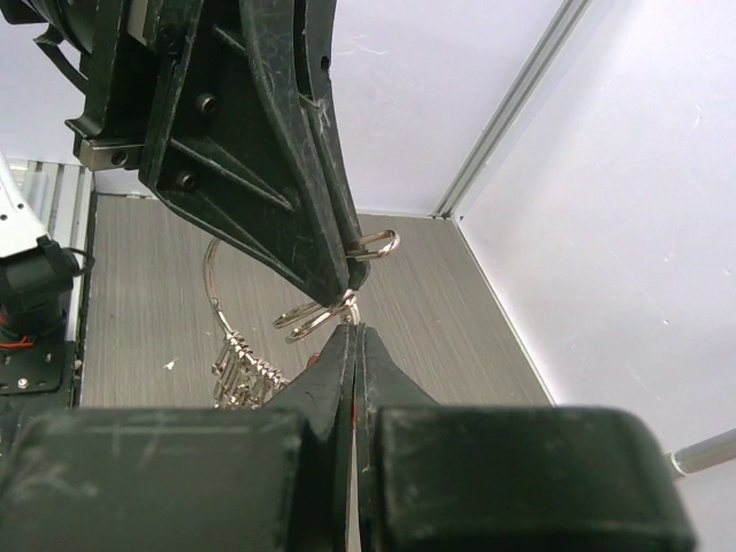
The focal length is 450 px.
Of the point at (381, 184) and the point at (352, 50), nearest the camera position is the point at (352, 50).
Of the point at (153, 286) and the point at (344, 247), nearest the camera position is the point at (344, 247).
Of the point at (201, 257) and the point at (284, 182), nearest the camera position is the point at (284, 182).
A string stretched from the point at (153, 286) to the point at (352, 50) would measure 0.481 m.
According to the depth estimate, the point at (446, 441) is 0.033 m from the camera.
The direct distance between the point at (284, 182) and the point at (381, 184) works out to 0.832 m.
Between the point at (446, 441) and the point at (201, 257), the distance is 0.737 m.
